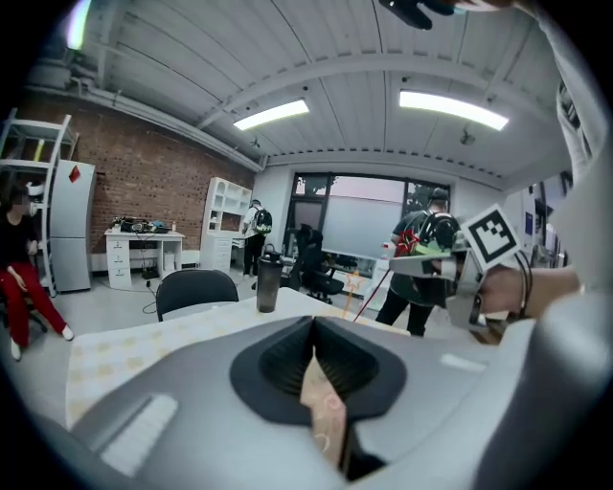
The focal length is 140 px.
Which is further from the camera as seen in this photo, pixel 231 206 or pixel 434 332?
pixel 231 206

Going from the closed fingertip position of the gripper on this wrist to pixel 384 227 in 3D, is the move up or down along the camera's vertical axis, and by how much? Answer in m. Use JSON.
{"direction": "up", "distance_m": 0.426}

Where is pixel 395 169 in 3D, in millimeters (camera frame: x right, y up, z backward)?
(1680, 1498, -2444)

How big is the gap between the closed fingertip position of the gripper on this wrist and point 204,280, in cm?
81.5

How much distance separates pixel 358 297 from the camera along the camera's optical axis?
2.637 meters

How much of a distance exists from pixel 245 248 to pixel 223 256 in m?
0.497

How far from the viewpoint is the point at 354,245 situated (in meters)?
3.033

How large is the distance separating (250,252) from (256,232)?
41.7cm

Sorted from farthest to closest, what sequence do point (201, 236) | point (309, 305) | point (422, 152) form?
point (201, 236) → point (422, 152) → point (309, 305)

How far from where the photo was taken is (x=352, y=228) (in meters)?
3.047

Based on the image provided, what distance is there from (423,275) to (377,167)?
309.4 centimetres

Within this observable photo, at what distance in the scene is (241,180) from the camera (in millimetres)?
3288

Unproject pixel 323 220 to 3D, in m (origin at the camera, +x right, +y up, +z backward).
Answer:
(0.297, 0.562, -3.257)

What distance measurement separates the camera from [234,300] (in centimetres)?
77.7

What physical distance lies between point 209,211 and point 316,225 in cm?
232.1

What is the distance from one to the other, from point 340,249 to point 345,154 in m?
2.025

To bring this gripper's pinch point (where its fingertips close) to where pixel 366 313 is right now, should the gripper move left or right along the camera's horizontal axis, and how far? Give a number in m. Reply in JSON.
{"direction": "right", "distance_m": 0.853}

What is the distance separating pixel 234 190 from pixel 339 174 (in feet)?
7.980

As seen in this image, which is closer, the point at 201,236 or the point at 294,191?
the point at 201,236

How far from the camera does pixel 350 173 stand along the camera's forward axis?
3052 mm

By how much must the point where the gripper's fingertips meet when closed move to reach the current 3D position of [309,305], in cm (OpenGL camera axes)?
(-0.9, -19.5, -45.7)

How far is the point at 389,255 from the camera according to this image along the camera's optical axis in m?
2.311

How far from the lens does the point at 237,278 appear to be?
259.6cm

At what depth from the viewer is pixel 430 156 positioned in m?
2.004

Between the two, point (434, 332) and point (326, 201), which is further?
point (326, 201)

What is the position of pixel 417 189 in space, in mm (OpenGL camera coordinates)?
(2229, 1177, -2514)

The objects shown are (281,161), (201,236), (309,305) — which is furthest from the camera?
(281,161)
